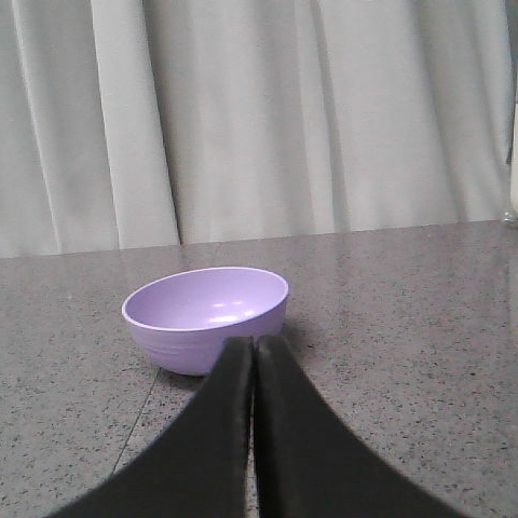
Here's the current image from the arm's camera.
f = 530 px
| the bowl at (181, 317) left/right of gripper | left |
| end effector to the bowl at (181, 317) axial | 32 cm |
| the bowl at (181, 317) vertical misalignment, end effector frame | down by 16 cm |
